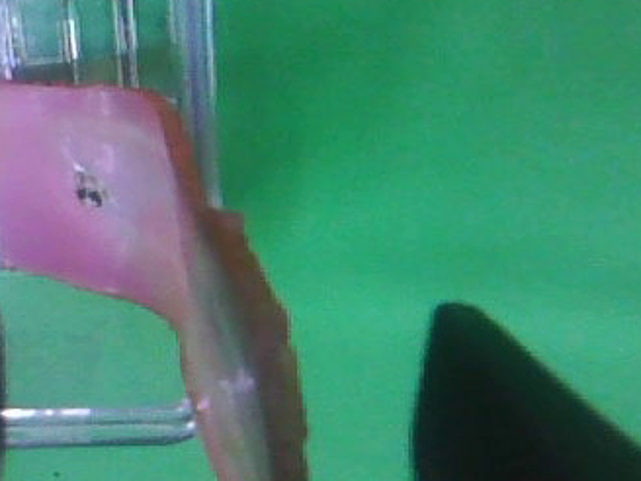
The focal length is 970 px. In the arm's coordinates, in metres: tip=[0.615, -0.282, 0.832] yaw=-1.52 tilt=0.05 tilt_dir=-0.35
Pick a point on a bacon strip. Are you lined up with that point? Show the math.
Bacon strip: pixel (118, 206)
Where the gripper would land: (198, 157)
Error right in the picture ≈ -0.015 m
Error up in the picture ≈ -0.005 m
Picture right, in the arm's axes = (cos(yaw), sin(yaw)) = (cos(-1.52), sin(-1.52)) = (0.051, -0.999)
Picture up, in the arm's axes = (-sin(yaw), cos(yaw)) = (0.999, 0.051)
Move = error right × picture right + error up × picture up = -0.015 × (0.051, -0.999) + (-0.005) × (0.999, 0.051) = (-0.006, 0.015) m
New position = tip + move = (0.615, -0.282) + (-0.006, 0.015) = (0.609, -0.267) m
Distance to move = √((-0.006)² + 0.015²) = 0.016 m
Lined up (within 0.02 m)? 0.016 < 0.02, so yes
